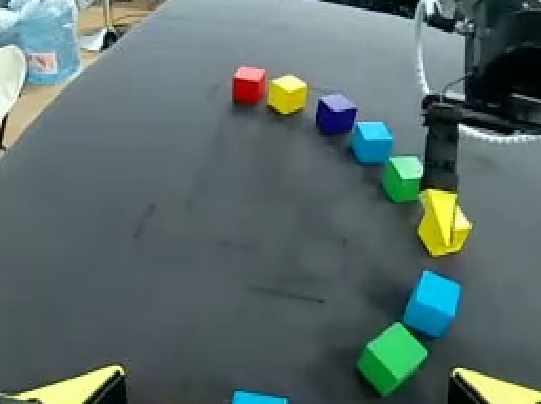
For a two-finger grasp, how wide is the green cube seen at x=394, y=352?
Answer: 1.6 in
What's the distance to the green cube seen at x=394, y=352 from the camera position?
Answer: 10.2 in
